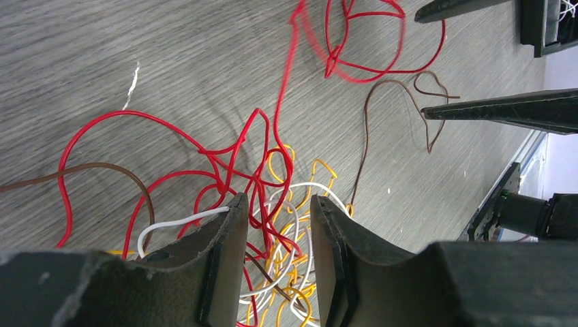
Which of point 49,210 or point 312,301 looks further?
point 312,301

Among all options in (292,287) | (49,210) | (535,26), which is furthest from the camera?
(535,26)

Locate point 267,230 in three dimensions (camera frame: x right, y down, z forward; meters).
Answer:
(-0.014, 0.044, 0.196)

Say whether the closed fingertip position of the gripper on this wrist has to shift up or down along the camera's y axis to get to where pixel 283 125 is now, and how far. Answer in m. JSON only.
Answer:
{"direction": "up", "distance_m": 0.044}

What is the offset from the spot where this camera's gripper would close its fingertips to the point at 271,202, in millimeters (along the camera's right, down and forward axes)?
(-9, 8, 49)

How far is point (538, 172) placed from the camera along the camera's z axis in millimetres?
667

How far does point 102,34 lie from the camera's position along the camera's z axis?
0.413 feet

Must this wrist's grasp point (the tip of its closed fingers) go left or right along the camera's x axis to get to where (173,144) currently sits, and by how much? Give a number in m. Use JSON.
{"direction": "left", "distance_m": 0.057}

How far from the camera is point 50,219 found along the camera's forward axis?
0.13 m

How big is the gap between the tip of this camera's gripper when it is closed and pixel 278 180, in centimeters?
5.3

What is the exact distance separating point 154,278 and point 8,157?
117 millimetres

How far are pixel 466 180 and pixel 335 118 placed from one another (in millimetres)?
296

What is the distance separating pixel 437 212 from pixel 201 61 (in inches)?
13.47

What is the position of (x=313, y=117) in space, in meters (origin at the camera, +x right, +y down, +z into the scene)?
(0.018, -0.033, 0.212)

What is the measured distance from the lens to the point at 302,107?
0.20 metres

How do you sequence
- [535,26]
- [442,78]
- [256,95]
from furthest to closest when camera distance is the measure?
[535,26]
[442,78]
[256,95]

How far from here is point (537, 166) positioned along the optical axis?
64.9cm

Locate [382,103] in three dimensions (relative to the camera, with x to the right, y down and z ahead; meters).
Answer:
(0.083, -0.054, 0.260)

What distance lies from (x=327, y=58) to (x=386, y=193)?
0.489 ft

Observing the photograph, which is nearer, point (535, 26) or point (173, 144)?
point (173, 144)

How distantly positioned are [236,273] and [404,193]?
0.829 feet

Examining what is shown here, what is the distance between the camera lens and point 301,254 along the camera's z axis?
226 millimetres

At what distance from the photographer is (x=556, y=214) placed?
1.424 ft

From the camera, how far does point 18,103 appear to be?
11.4cm

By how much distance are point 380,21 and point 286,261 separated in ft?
0.67

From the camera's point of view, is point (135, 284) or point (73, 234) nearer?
point (135, 284)

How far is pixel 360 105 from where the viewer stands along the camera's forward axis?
0.792ft
